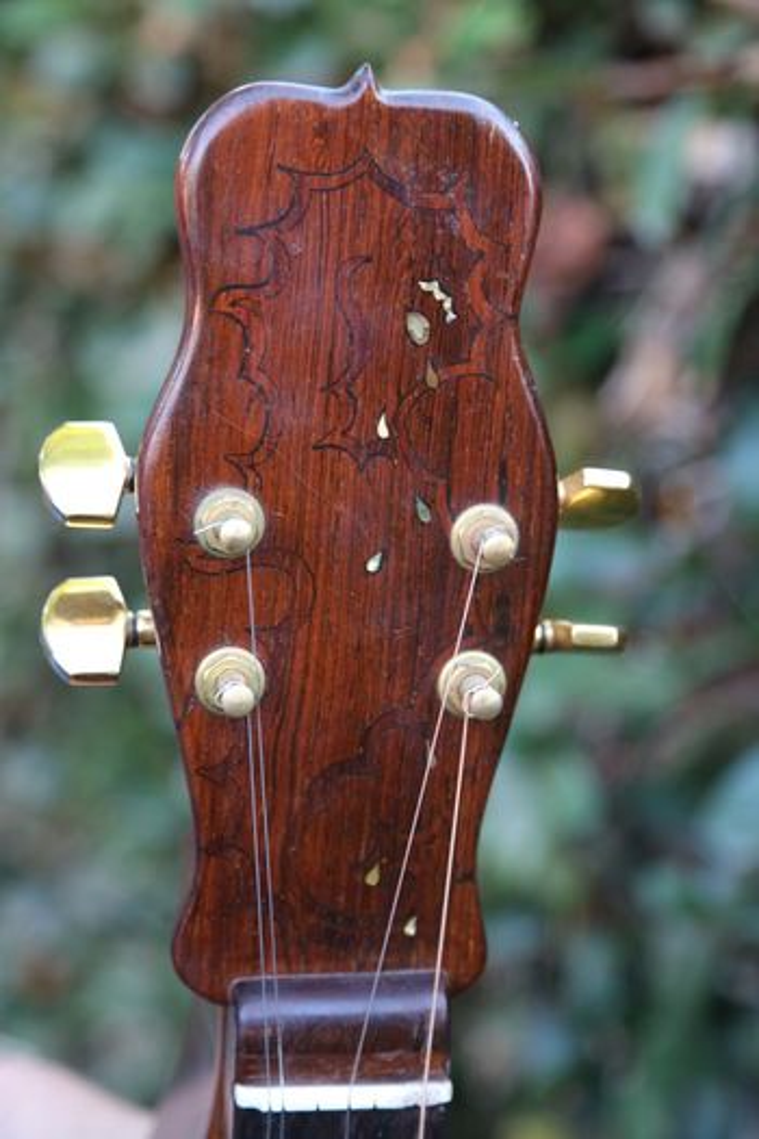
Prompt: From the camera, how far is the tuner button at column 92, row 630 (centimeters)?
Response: 40.3

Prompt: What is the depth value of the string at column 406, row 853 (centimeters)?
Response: 41.5

